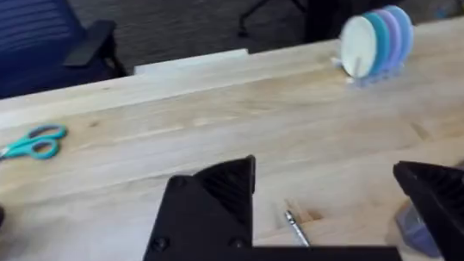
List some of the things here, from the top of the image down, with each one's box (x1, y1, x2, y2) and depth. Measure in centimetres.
1. colorful plastic plate: [384, 6, 414, 64]; 56.1 cm
2. colorful plastic plate: [375, 9, 402, 70]; 56.2 cm
3. colorful plastic plate: [363, 13, 390, 75]; 55.3 cm
4. colorful plastic plate: [340, 16, 377, 78]; 59.7 cm
5. black object: [63, 20, 127, 78]; 95.1 cm
6. silver metal pen: [285, 210, 310, 246]; 47.3 cm

